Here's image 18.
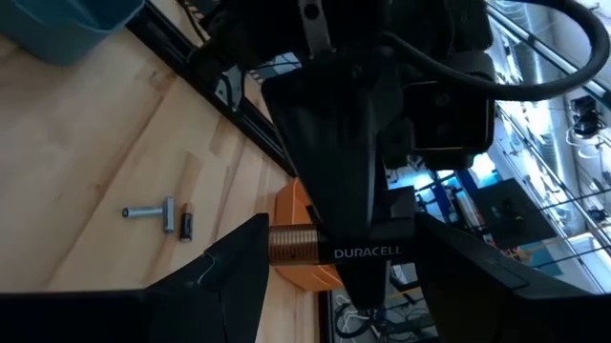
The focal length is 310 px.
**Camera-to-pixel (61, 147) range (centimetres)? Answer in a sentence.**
In camera coordinates, pixel (61, 147) has a depth of 30.0 centimetres.

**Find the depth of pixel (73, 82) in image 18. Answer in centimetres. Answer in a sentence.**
Seen from the camera, pixel (73, 82) in image 18 lies at a depth of 33.9 centimetres.

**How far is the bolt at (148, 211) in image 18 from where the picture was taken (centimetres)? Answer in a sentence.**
The depth of the bolt at (148, 211) in image 18 is 33.9 centimetres.

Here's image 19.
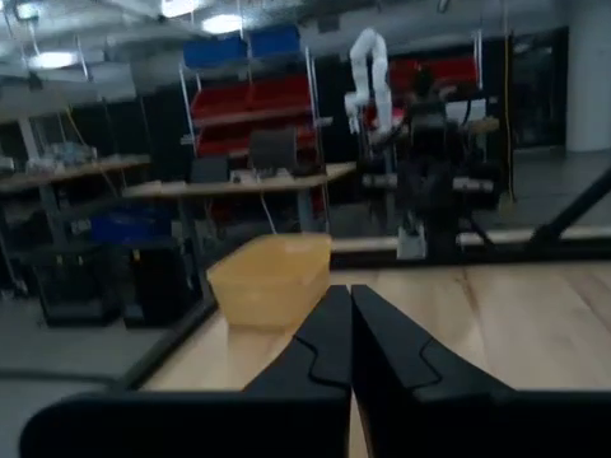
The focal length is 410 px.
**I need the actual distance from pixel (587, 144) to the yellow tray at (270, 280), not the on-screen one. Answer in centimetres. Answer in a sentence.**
In the real scene, pixel (587, 144) and the yellow tray at (270, 280) are separated by 528.3 centimetres, point to point.

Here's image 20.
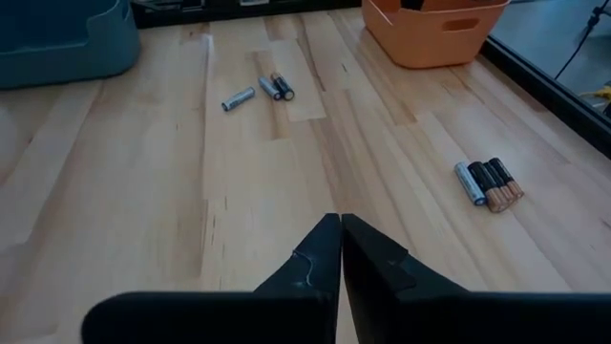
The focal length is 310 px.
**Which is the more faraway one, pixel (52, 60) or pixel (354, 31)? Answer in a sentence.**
Of pixel (52, 60) and pixel (354, 31), the more remote from the camera is pixel (354, 31).

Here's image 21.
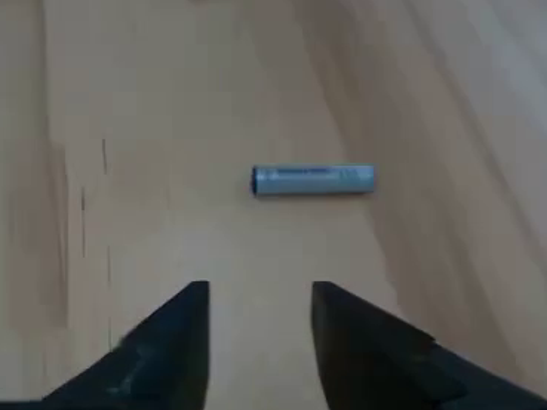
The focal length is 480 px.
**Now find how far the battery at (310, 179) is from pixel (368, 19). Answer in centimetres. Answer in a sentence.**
The segment joining pixel (368, 19) and the battery at (310, 179) has a length of 8.8 centimetres.

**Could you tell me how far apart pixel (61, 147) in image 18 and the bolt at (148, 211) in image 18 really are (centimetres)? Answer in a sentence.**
distance from pixel (61, 147) in image 18 to the bolt at (148, 211) in image 18 is roughly 10.2 centimetres

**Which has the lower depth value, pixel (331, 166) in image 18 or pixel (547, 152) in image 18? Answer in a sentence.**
Of pixel (331, 166) in image 18 and pixel (547, 152) in image 18, nearest the camera position is pixel (331, 166) in image 18.

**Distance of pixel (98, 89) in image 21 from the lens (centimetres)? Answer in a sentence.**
Pixel (98, 89) in image 21 lies at roughly 20.1 centimetres from the camera.

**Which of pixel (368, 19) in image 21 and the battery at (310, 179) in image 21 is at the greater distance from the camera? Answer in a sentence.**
Given pixel (368, 19) in image 21 and the battery at (310, 179) in image 21, the farther one from the lens is pixel (368, 19) in image 21.

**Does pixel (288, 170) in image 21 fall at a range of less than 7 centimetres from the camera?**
No.

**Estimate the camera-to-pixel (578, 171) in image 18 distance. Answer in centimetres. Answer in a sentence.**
The distance between the lens and pixel (578, 171) in image 18 is 421.7 centimetres.

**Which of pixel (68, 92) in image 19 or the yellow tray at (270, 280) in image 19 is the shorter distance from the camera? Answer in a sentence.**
Of pixel (68, 92) in image 19 and the yellow tray at (270, 280) in image 19, the shallower in depth is the yellow tray at (270, 280) in image 19.

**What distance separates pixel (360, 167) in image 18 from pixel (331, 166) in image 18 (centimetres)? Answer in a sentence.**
The 3D distance between pixel (360, 167) in image 18 and pixel (331, 166) in image 18 comes to 0.9 centimetres.

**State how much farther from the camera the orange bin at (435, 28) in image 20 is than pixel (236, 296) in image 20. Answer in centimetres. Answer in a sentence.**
Measured from the camera, the orange bin at (435, 28) in image 20 sits behind pixel (236, 296) in image 20 by 32.6 centimetres.

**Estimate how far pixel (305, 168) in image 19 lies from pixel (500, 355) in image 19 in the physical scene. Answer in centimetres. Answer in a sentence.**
A straight line from pixel (500, 355) in image 19 to pixel (305, 168) in image 19 would be 263.7 centimetres long.

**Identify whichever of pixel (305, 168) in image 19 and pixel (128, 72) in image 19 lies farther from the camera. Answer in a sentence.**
Of the pair pixel (305, 168) in image 19 and pixel (128, 72) in image 19, the one farther out is pixel (128, 72) in image 19.

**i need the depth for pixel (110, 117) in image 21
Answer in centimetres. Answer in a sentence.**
Pixel (110, 117) in image 21 is at a depth of 19.4 centimetres.

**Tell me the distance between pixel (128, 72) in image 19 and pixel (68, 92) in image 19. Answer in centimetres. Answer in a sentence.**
As the crow flies, pixel (128, 72) in image 19 to pixel (68, 92) in image 19 is 71.7 centimetres.

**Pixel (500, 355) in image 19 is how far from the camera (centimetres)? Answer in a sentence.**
The range from the camera to pixel (500, 355) in image 19 is 44.5 centimetres.

